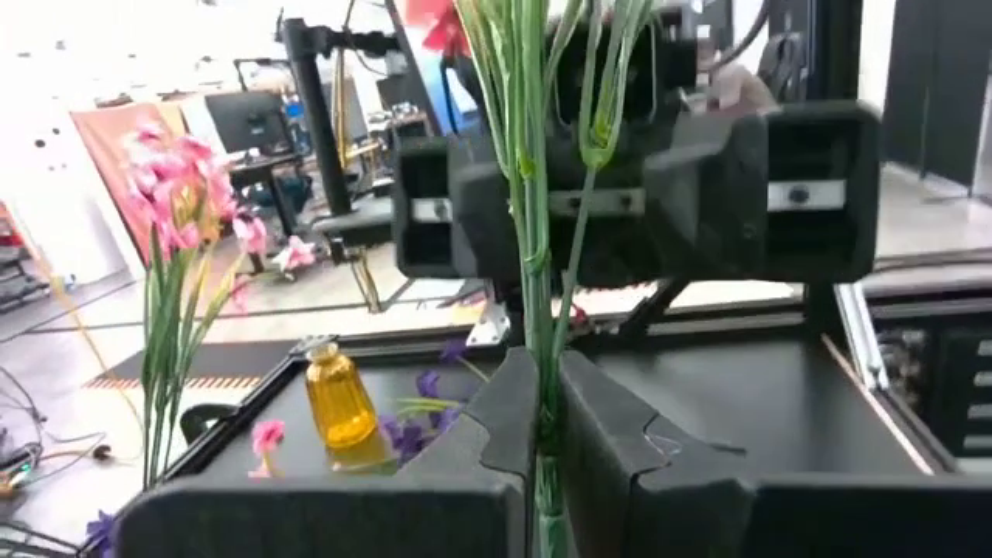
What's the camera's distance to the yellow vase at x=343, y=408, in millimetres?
552 millimetres
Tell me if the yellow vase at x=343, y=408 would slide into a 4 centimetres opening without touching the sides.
no
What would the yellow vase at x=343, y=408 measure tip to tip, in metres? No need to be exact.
0.12 metres
